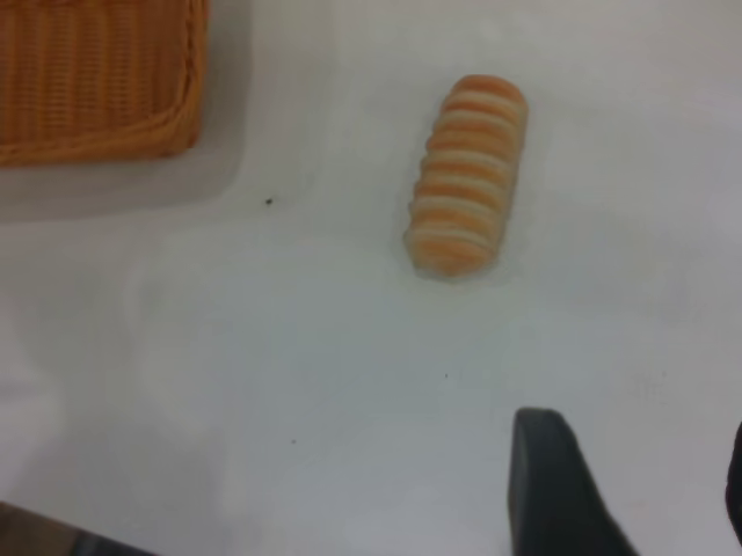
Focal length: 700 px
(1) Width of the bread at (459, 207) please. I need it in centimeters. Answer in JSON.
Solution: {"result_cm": 6.1}
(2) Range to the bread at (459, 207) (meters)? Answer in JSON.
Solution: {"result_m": 0.444}
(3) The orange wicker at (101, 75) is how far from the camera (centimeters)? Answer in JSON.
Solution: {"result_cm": 53.2}
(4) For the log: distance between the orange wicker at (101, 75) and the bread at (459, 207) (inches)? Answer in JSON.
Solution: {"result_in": 11.5}
